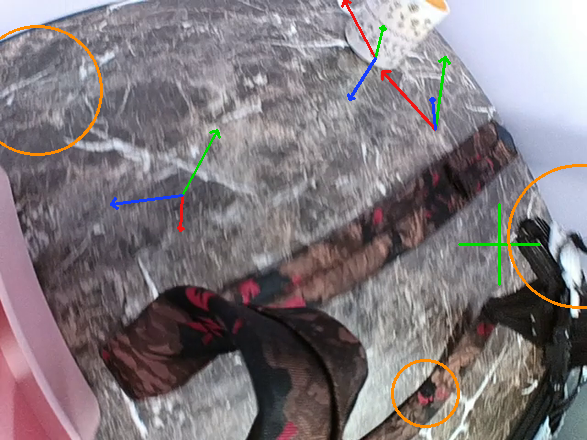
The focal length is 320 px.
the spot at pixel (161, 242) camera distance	9 inches
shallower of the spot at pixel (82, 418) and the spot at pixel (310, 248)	The spot at pixel (82, 418)
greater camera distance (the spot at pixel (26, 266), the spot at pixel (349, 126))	The spot at pixel (349, 126)
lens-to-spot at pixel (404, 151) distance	13 inches
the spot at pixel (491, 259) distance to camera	14 inches
